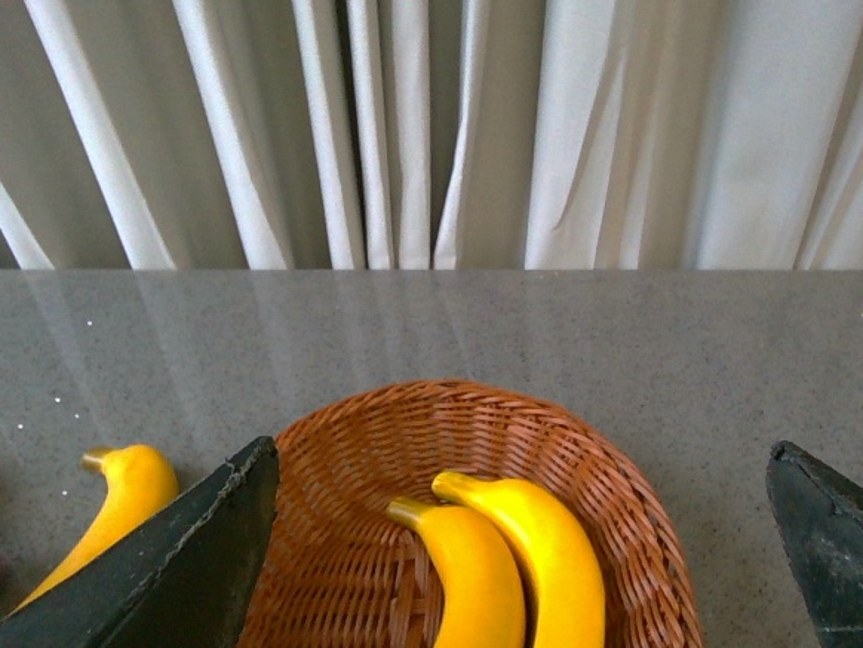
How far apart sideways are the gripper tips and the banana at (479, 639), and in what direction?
0.6 cm to the left
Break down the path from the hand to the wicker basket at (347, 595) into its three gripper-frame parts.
7.8 cm to the left; 21.9 cm down; 12.8 cm forward
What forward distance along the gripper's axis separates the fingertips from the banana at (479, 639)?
7.5 cm
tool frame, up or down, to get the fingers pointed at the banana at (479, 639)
down
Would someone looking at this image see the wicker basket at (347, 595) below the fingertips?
yes
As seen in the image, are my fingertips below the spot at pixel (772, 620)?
no
